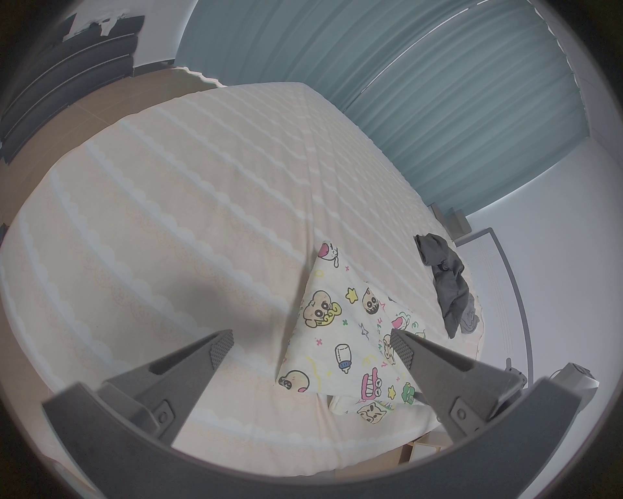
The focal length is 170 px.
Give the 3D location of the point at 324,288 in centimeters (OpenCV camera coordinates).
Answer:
(1.7, 5.0, 21.1)

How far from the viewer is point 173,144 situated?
195 millimetres

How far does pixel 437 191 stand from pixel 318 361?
1.927 metres

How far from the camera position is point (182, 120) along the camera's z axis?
0.723 ft

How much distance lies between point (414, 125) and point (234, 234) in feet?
5.086

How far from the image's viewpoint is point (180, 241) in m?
0.164

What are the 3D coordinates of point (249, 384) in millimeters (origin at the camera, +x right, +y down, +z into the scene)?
(-66, 146, 146)

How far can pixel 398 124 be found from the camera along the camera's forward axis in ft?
3.413

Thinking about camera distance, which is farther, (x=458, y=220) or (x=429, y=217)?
(x=458, y=220)

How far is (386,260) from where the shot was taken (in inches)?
16.61

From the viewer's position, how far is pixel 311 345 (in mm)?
168

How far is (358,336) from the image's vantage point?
20.3 centimetres

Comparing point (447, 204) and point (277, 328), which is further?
point (447, 204)

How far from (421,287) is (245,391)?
22.92 inches

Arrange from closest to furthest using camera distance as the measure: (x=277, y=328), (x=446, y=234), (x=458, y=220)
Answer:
(x=277, y=328), (x=446, y=234), (x=458, y=220)

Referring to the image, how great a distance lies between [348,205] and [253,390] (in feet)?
1.345

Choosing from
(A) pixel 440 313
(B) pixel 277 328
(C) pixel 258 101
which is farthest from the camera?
(A) pixel 440 313

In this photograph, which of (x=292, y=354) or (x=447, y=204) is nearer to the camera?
(x=292, y=354)

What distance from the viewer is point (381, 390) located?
0.187 m

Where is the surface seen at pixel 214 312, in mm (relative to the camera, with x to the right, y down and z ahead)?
(-104, 68, 159)

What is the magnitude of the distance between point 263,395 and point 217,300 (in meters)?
0.120

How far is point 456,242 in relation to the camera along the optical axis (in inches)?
58.10

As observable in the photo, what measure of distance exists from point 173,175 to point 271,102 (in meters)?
0.469
